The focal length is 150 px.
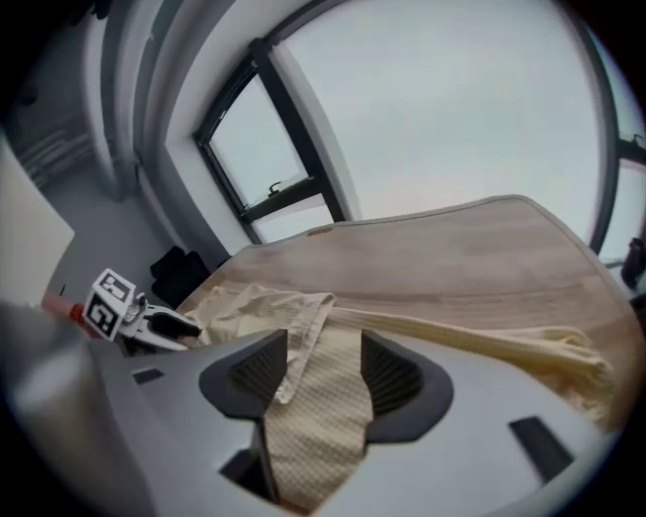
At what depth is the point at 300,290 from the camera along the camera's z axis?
0.321 metres

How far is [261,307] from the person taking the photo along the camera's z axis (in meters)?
0.297

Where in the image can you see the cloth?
(317,404)

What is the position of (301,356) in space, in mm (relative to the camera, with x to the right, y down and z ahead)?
(-28, 137, 182)

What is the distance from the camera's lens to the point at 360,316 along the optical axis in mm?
198

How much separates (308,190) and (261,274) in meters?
0.561

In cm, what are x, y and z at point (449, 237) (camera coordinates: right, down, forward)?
(25.2, -3.5, 24.8)

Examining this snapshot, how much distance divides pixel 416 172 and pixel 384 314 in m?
0.708

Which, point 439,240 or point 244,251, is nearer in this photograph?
point 439,240

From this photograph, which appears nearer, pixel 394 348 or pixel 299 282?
pixel 394 348

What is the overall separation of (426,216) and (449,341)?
1.088 ft

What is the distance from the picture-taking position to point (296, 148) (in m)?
0.680

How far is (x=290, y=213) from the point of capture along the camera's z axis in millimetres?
1051

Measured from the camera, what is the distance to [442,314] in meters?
0.152

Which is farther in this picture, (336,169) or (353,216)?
(353,216)

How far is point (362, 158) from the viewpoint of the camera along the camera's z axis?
0.661 m

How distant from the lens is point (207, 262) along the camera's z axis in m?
1.434

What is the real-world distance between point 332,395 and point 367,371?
2.88 inches
